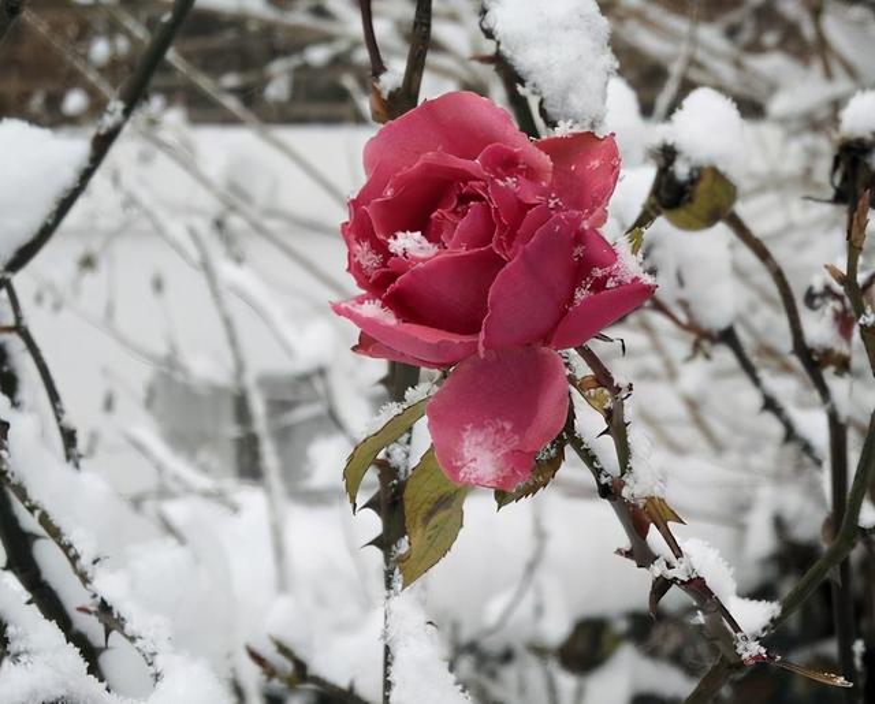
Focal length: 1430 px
Looking through the camera, the rose bloom is about 30.4cm away.
From the look of it, the rose petal at pixel column 440, row 133 is 32.2cm from the camera.
From the viewpoint of this photo, the surface at column 863, row 111 is 42.6cm away.
The z-distance from the camera to the surface at column 588, row 261 is 30.7cm.
The distance between the lens and the surface at column 553, row 40 is 40.6cm.
The straight-line distance between the rose bloom at pixel column 486, row 274 and the rose petal at pixel column 440, row 133 is 3.9cm.
Measured from the camera, the surface at column 547, row 152 is 32.2cm away.
